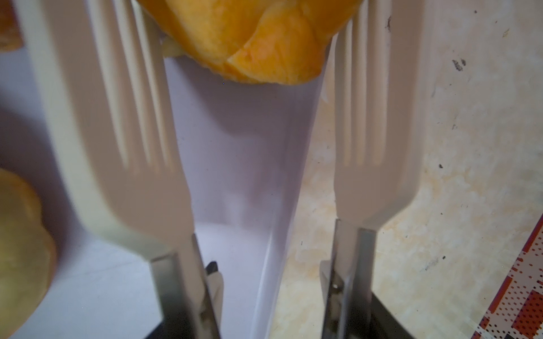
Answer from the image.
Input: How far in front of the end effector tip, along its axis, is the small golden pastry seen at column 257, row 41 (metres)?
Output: It's 0.011 metres.
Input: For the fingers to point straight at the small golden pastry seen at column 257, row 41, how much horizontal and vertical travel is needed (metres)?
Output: Shift 0.005 metres left and 0.093 metres up.
